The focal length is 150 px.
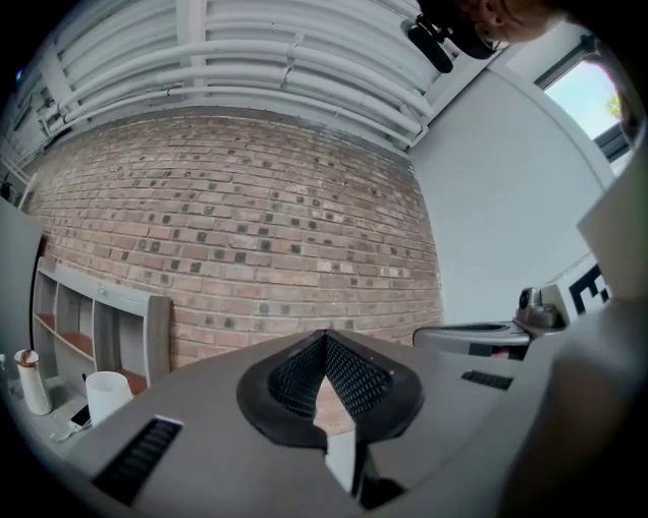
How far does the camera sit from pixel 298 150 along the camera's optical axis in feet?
2.400

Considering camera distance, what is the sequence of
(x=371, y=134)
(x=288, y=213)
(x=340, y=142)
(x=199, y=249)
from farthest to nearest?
(x=371, y=134), (x=340, y=142), (x=288, y=213), (x=199, y=249)

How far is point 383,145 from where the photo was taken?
1.048 meters

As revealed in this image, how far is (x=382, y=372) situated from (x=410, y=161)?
5.275 feet

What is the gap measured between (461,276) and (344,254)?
2.481 ft

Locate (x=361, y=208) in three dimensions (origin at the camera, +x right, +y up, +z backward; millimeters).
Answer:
(194, 266, -767)

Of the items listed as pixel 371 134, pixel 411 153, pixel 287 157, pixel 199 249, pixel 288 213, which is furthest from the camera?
pixel 411 153

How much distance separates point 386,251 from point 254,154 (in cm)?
83.3

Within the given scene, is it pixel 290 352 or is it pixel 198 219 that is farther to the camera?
pixel 198 219

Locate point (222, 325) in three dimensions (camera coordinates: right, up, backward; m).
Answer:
(-0.340, -0.224, -0.440)

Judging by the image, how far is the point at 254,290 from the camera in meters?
0.505

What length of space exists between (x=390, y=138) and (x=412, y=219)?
86.2 cm

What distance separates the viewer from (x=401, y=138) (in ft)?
2.966

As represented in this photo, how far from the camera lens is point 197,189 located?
1.660 ft

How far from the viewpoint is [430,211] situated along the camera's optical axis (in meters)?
0.980

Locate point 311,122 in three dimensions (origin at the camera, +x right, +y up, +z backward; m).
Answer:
(-0.087, 0.937, -0.844)

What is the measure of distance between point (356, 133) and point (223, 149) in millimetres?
927

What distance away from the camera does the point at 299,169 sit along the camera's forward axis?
2.293ft

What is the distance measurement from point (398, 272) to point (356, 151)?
0.829 m

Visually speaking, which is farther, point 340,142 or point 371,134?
point 371,134

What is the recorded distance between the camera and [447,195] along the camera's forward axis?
33.50 inches

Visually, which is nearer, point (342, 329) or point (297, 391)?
point (297, 391)

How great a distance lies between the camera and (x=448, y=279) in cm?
82.3
